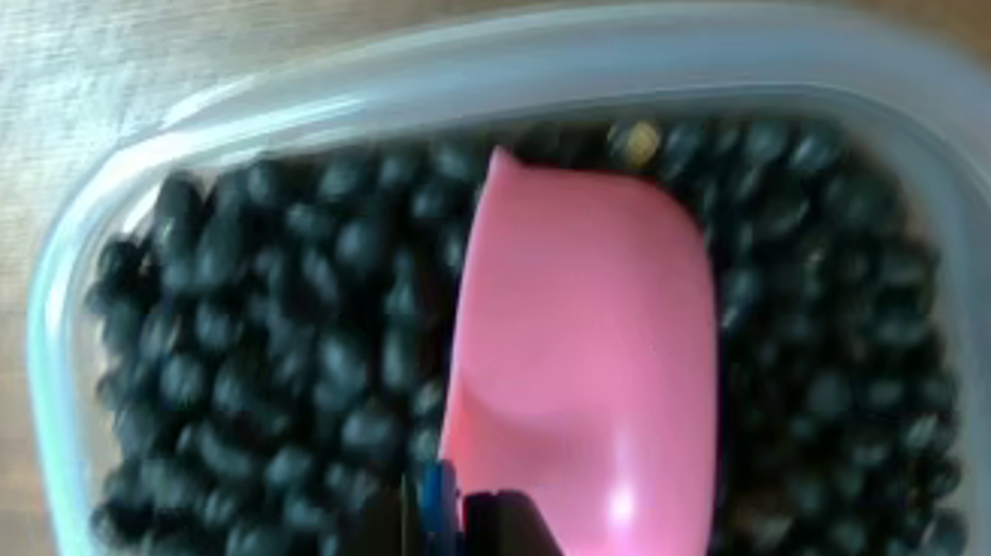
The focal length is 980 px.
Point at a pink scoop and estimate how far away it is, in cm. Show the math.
Pixel: (578, 424)
Edge pixels: (452, 380), (713, 414)
Span in the image = sqrt((713 - 452)**2 + (414 - 380)**2) = 263 px
Real span ~ 3.8 cm
Distance = focal length * real span / span in the image = 980 * 3.8 / 263 = 14.2 cm
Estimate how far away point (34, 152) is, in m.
0.250
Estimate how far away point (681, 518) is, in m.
0.135
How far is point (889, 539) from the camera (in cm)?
16.0
